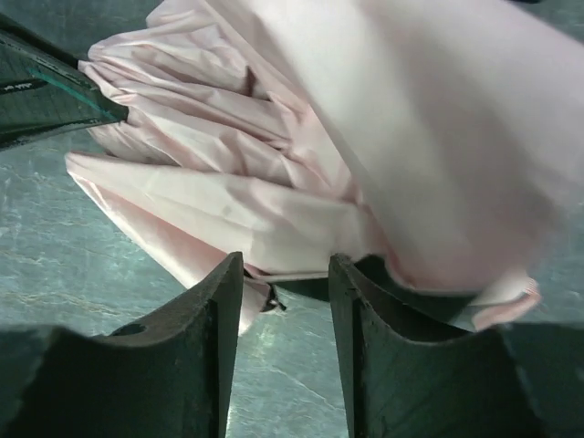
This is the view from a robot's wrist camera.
(1) More than 30 centimetres between the camera and the point at (204, 232)? (yes/no)
Solution: No
(2) Does the point at (174, 274) fall at a range of less than 9 centimetres from the camera? (yes/no)
Solution: No
(3) what depth is the point at (154, 240) at
I need it in cm. Just the number.
Solution: 19.3
